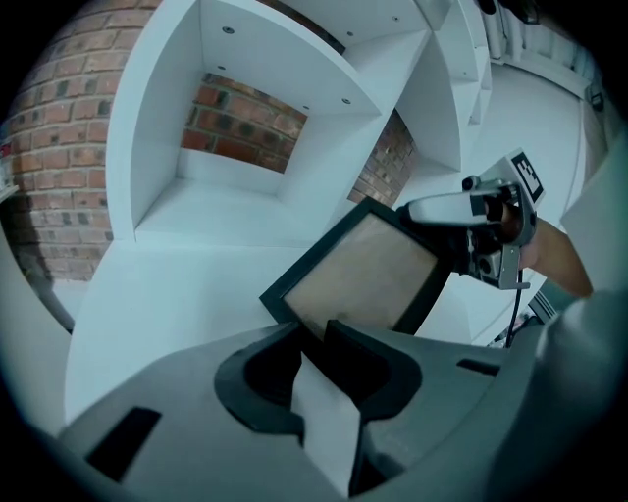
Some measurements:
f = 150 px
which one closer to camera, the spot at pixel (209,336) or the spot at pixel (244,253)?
the spot at pixel (209,336)
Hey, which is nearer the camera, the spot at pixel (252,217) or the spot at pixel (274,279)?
the spot at pixel (274,279)
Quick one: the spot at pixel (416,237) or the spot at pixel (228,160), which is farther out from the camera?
the spot at pixel (228,160)
